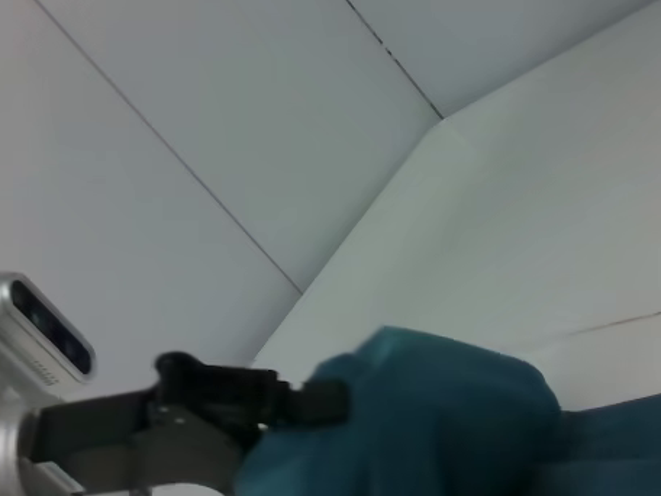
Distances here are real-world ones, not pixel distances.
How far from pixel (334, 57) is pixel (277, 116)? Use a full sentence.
The actual distance between pixel (277, 116) and pixel (334, 57) is close to 14 cm.
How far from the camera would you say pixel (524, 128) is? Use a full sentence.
The distance between the lens and pixel (524, 128) is 103 cm.
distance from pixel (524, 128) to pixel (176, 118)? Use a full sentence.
A straight line from pixel (524, 128) to pixel (176, 118) would be 44 cm long.
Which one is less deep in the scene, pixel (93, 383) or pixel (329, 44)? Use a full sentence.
From the camera's viewpoint, the closer of pixel (93, 383) and pixel (329, 44) is pixel (93, 383).
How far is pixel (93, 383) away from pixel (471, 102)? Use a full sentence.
The real-world distance between pixel (93, 383) and pixel (471, 102) is approximately 68 cm.
